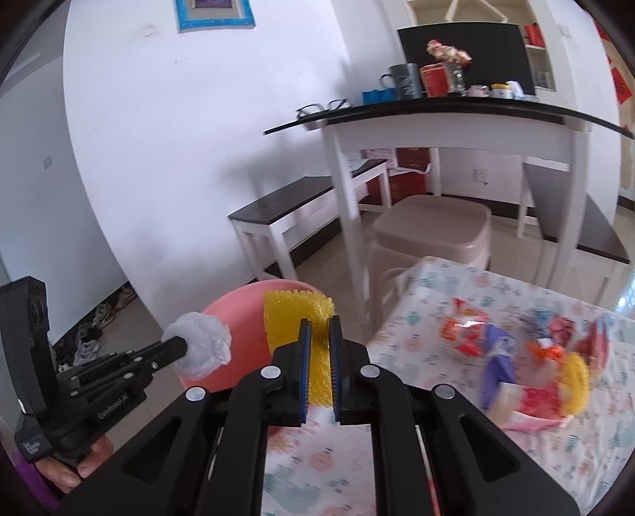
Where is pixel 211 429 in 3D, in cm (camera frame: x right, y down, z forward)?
(-3.5, 5.5, 6.0)

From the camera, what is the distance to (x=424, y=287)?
33.5cm

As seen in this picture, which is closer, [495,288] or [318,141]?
[495,288]

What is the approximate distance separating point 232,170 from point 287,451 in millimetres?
1064

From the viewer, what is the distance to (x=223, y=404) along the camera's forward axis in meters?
0.068

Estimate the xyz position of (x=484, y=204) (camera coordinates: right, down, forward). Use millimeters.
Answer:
(1149, -399, 1384)

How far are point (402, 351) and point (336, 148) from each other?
0.514 metres

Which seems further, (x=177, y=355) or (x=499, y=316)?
(x=499, y=316)

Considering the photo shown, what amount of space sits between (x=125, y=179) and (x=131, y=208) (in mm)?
119

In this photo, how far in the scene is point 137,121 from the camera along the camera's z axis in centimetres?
61.5

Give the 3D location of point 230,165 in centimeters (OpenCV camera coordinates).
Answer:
(-39.3, -43.0, 98.1)

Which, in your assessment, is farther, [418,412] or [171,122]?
[171,122]

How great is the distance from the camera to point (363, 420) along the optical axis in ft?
0.220

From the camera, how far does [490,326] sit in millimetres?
224

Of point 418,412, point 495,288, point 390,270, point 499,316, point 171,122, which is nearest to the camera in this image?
point 418,412

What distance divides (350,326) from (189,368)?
0.864m

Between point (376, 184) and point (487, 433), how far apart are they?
1.864m

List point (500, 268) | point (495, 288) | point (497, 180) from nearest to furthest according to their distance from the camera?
1. point (495, 288)
2. point (500, 268)
3. point (497, 180)

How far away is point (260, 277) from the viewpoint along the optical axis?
46.36 inches

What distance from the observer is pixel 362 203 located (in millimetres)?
1786

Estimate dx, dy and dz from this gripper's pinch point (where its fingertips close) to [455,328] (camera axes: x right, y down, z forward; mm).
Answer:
(136, 31, 83)

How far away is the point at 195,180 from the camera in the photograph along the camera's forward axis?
0.875 meters

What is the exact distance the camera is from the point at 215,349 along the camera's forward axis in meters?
0.178

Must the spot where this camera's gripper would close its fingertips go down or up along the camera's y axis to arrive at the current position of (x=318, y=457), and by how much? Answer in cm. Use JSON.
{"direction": "down", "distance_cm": 14.9}

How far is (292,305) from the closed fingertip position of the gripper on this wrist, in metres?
0.021

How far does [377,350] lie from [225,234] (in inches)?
36.95

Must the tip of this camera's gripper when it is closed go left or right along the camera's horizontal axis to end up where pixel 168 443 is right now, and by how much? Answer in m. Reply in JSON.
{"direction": "left", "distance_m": 0.046}
